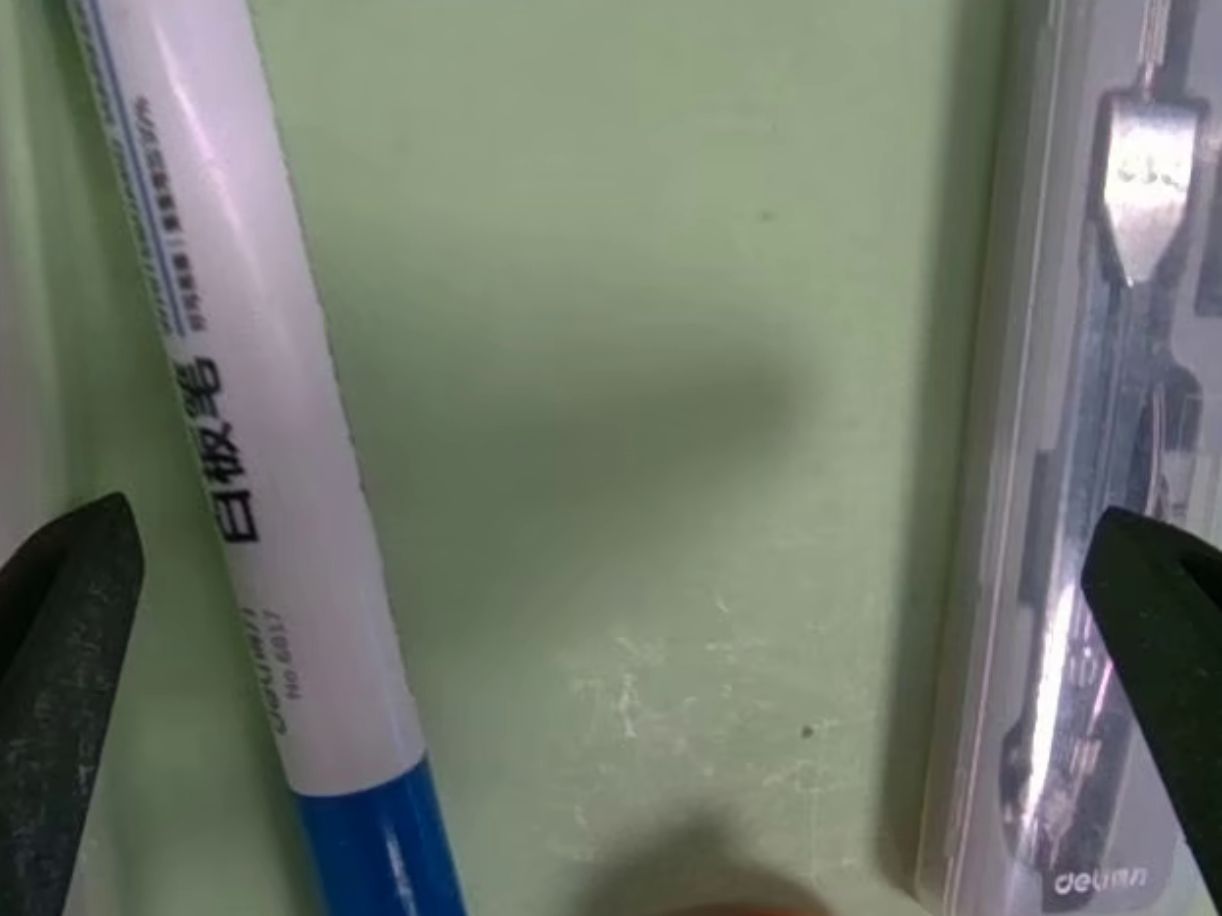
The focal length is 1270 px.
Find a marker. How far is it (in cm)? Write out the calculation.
Pixel: (193, 132)
Edges: (208, 496), (352, 456)
Size in the image = √((352 − 208)² + (496 − 456)²) = 149 px
Physical size ≈ 1.5 cm
Distance = focal length × physical size / size in the image = 1270 × 1.5 / 149 = 12.8 cm
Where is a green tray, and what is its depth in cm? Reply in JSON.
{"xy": [638, 93], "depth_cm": 14.3}
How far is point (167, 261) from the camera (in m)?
0.124
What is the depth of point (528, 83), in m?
0.140
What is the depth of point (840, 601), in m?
0.164
